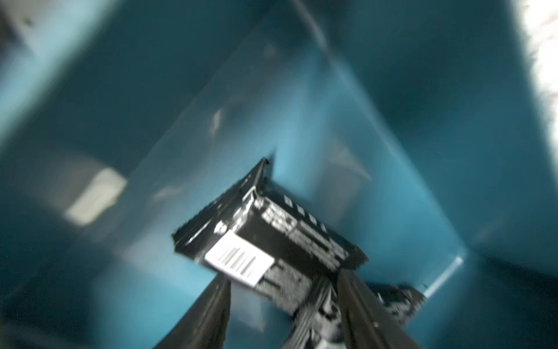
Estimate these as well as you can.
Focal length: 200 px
the black cookie packet at x=272, y=235 forward distance from tips along the approach axis: 8 millimetres.
gripper-frame up/down to the black cookie packet at x=272, y=235: 22 millimetres up.
left/right shift for the black cookie packet at x=272, y=235: 5 millimetres to the left.
